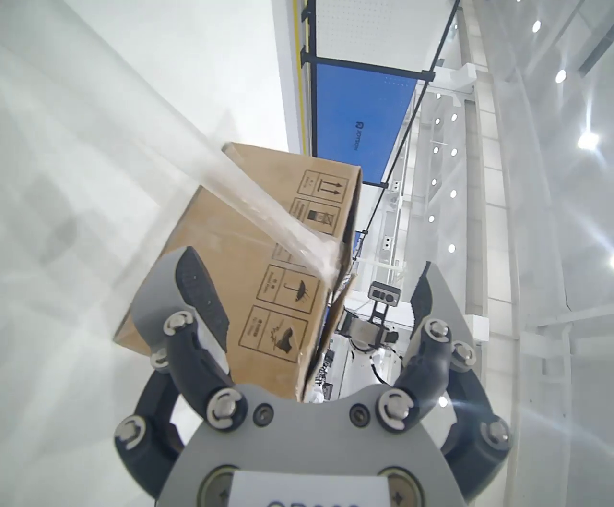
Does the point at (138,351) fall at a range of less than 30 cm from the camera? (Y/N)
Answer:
Y.
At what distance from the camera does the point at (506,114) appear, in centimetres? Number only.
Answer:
558.8
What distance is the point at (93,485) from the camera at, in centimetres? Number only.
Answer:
18.6
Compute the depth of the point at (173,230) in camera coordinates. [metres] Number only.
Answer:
0.226
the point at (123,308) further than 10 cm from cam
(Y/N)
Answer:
Y.
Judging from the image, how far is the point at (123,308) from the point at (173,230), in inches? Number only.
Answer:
3.3
